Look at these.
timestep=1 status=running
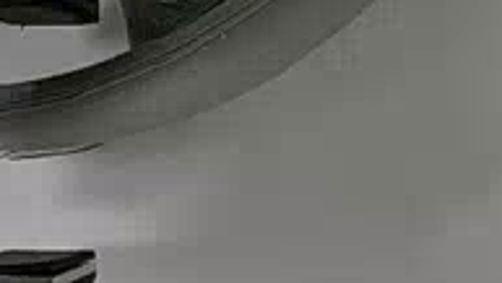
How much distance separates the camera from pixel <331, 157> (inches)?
6.4 inches
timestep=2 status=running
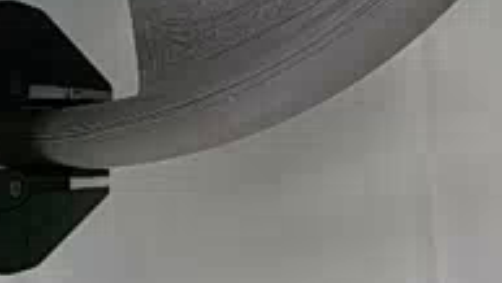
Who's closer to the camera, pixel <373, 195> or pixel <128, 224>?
pixel <128, 224>
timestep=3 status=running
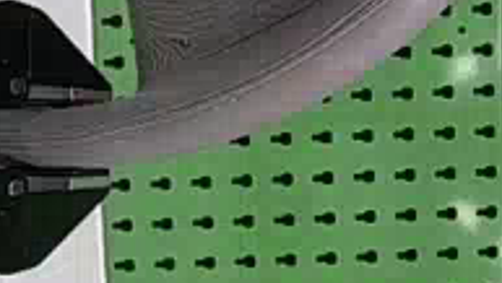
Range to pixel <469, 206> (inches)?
26.1 inches
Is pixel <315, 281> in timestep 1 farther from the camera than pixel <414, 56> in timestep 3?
no
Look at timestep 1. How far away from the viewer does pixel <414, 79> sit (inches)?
6.1 inches
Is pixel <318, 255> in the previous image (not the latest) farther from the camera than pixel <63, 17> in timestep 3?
no
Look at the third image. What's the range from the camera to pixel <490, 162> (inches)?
25.8 inches
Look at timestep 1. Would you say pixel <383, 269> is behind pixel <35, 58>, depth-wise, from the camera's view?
no
